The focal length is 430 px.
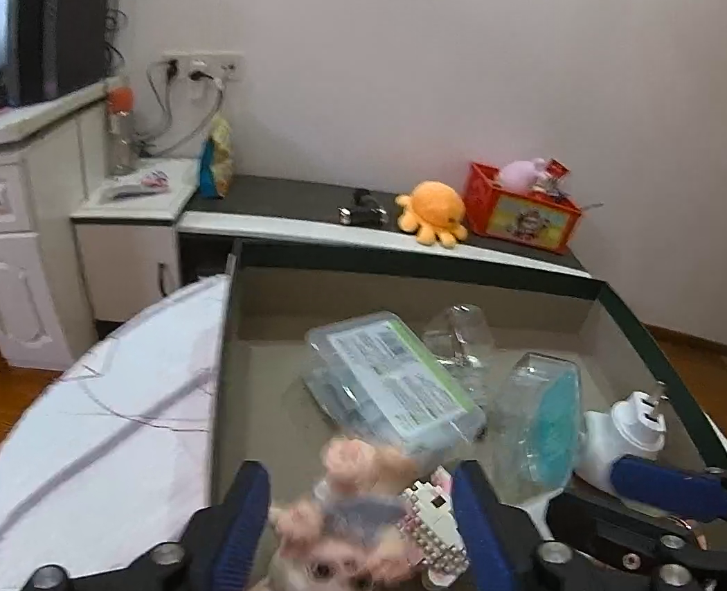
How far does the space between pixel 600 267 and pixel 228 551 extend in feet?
5.90

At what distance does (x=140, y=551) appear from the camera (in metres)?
0.14

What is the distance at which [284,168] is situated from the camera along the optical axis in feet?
4.18

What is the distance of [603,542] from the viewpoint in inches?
3.64

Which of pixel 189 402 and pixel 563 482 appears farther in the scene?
pixel 189 402

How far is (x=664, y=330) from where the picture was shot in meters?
1.79

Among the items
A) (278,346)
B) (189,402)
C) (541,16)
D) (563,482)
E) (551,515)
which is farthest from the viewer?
(541,16)

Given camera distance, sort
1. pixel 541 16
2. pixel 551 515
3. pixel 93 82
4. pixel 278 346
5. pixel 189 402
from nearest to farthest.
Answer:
pixel 551 515 < pixel 189 402 < pixel 278 346 < pixel 93 82 < pixel 541 16

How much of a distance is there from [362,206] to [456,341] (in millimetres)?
973

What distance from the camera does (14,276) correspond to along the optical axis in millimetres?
789

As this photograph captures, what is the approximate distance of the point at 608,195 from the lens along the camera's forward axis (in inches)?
54.16

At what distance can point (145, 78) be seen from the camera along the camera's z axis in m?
1.04

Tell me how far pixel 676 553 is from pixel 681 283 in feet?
6.93

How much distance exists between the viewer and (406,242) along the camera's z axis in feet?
3.51

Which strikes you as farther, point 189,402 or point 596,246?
point 596,246

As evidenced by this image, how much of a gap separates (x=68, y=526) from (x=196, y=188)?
1077 mm

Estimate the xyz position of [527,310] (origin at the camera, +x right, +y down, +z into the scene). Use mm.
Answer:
(123, 8, 303)

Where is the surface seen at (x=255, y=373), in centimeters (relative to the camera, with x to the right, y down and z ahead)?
(-6.1, 4.3, 23.2)

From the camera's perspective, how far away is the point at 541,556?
65mm

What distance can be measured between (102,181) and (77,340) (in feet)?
1.49

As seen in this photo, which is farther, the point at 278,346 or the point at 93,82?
the point at 93,82

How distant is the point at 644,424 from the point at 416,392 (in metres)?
0.12

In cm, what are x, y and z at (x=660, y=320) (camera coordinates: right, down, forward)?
(146.7, 6.5, 174.4)
